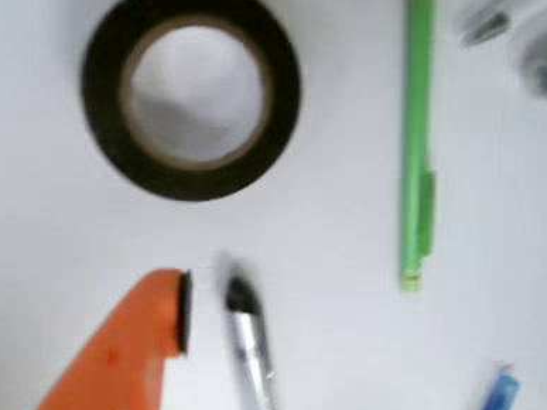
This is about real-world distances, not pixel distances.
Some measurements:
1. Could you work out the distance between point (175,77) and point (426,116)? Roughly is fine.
about 91 mm
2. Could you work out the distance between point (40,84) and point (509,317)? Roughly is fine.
about 228 mm
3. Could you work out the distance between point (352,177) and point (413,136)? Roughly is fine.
about 26 mm
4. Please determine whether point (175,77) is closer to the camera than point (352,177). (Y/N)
Y
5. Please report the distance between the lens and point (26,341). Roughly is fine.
about 150 mm
